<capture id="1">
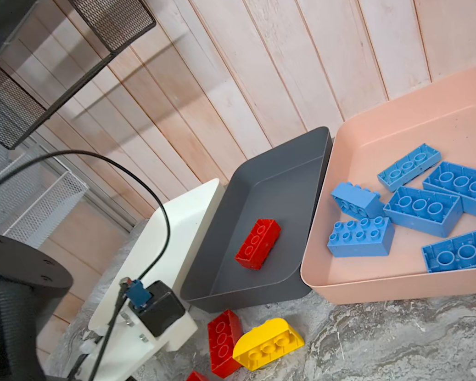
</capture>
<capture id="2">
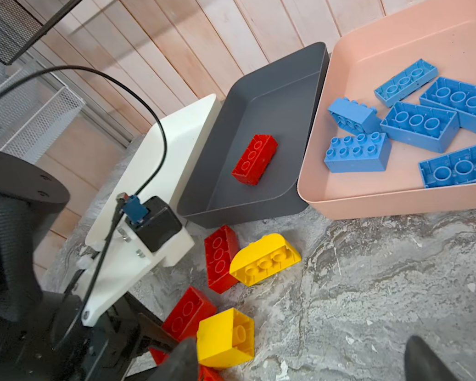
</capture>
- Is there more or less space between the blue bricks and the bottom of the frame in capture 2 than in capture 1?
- More.
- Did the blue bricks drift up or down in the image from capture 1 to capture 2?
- Up.
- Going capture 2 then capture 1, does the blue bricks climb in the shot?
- No.
